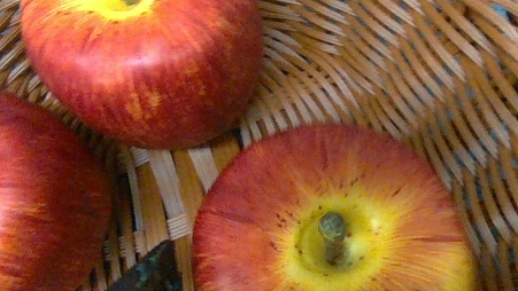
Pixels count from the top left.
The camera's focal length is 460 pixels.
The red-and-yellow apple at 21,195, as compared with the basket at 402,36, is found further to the left in the image.
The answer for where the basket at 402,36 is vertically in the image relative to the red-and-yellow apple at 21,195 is up.
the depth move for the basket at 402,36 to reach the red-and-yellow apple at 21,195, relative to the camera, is closer
